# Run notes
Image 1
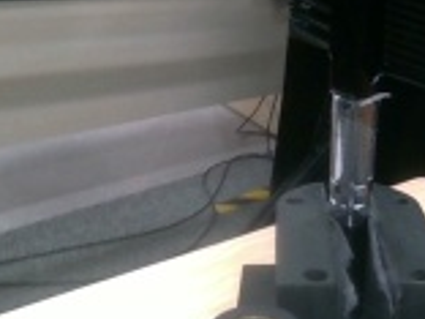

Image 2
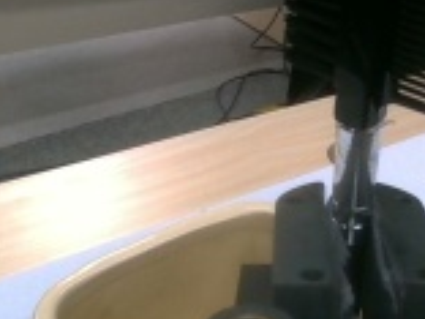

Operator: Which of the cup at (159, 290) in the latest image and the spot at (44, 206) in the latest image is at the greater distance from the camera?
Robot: The spot at (44, 206) in the latest image
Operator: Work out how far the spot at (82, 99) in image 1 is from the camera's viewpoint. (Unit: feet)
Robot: 5.1 feet
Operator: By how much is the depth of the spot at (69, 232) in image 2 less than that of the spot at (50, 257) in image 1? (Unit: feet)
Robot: 3.9 feet
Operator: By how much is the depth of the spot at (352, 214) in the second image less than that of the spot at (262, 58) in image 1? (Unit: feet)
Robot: 5.8 feet
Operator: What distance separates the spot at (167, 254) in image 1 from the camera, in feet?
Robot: 5.2 feet
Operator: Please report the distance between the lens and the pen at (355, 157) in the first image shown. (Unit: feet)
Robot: 0.3 feet
